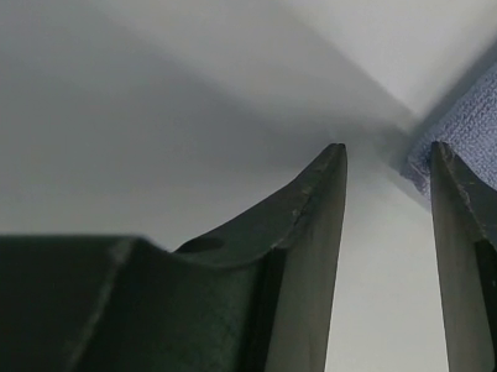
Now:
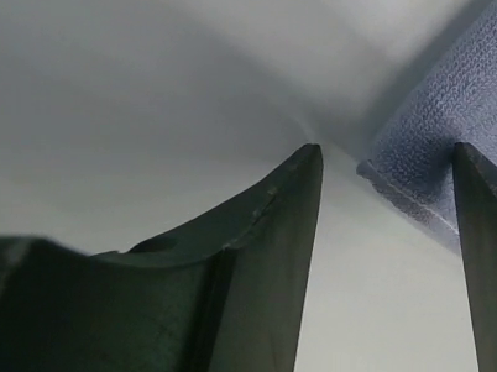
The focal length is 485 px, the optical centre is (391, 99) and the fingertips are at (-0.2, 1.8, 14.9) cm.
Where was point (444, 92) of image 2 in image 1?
[489, 105]
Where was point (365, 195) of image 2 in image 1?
[409, 198]
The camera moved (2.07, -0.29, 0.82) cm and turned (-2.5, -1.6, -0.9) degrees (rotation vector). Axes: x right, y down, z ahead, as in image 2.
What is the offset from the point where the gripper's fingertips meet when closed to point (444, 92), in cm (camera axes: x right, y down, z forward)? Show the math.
Same point in image 1: (489, 105)
Lens distortion: small
With the camera's turn undone = (489, 105) rotated by (2.5, 1.6, 0.9) degrees = (503, 85)
Disparity in x = 503 - 444 = 59 px
Pixels from centre = 503 - 391 = 112 px
Depth = (focal length * move right - pixels from centre * move ahead) / disparity = (485 * 2.07 - 112 * 0.82) / 59 = (1003.95 - 91.84) / 59 = 912.11 / 59 = 15.5 cm
Right of the camera = (x - centre x) * depth / focal length = (444 - 391) * 15.5 / 485 = 1.7 cm
Down from the camera = (y - centre y) * depth / focal length = (92 - 99) * 15.5 / 485 = -0.2 cm
Offset = (right, down, depth) - fingertips = (1.7, -0.2, 15.5) - (-0.2, 1.8, 14.9) = (1.9, -2.0, 0.6) cm
Would the fingertips close on that exact spot? no
